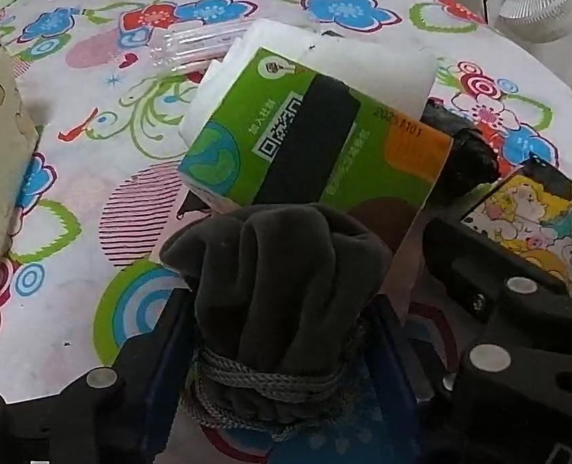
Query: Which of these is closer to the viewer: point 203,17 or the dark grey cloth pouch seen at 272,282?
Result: The dark grey cloth pouch seen at 272,282.
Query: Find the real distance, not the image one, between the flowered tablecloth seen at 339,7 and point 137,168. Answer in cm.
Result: Roughly 22.8 cm.
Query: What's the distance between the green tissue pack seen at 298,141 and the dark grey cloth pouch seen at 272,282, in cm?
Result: Roughly 4.9 cm.
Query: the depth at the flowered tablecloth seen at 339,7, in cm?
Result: Roughly 30.7 cm.
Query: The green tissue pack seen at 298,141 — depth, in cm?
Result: Roughly 12.2 cm.
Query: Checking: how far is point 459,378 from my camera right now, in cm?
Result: Roughly 6.4 cm.
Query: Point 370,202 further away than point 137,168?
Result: No.
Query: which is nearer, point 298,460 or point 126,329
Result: Point 298,460.
